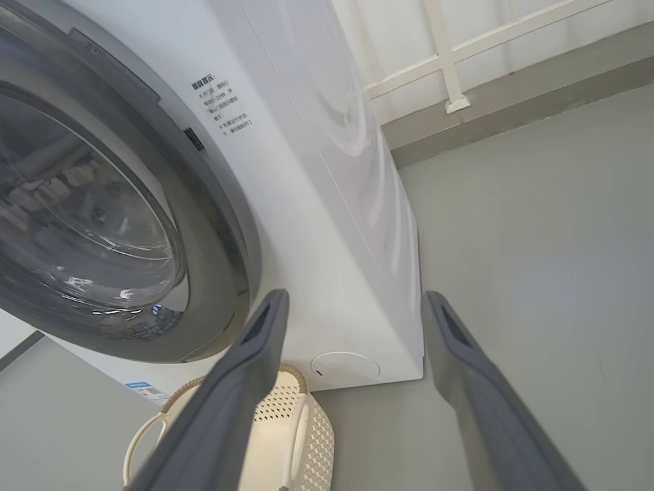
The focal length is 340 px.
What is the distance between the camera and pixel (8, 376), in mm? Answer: 1234 mm or so.
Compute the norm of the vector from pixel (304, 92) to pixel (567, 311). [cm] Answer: Roughly 47 cm.
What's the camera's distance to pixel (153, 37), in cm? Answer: Maybe 24 cm.
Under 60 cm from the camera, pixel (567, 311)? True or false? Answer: true
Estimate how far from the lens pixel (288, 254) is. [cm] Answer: Close to 36 cm.
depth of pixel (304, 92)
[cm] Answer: It's roughly 33 cm from the lens.
